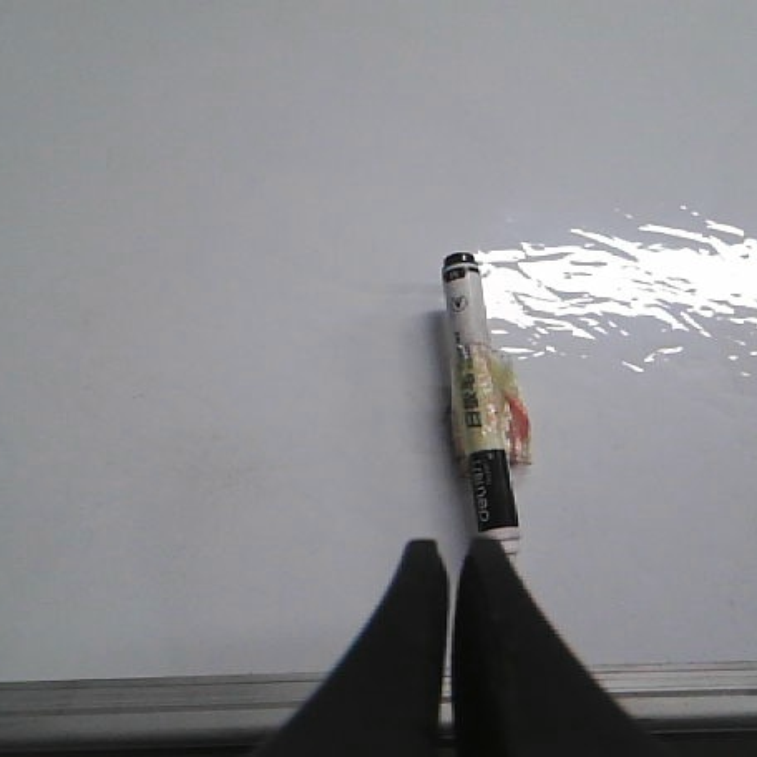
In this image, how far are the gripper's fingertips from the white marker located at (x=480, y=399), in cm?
About 18.4 centimeters from the white marker located at (x=480, y=399).

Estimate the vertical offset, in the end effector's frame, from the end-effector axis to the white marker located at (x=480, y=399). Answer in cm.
For the arm to point straight at the white marker located at (x=480, y=399), its up/down shift in the tool frame is 4.5 centimeters down.

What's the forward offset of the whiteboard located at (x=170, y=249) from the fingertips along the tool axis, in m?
Something like 0.247 meters.

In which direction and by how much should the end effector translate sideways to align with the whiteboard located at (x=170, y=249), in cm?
I'd say 11.6 centimeters to the left.

